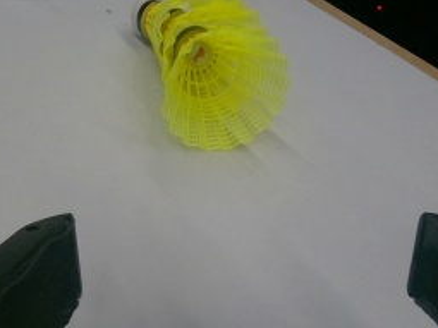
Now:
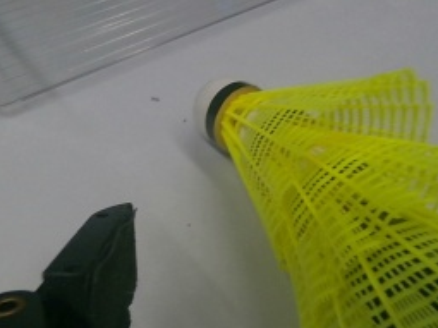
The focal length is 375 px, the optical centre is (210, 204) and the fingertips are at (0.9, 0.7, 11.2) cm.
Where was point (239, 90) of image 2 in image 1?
[153, 2]
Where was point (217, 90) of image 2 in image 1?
[143, 3]
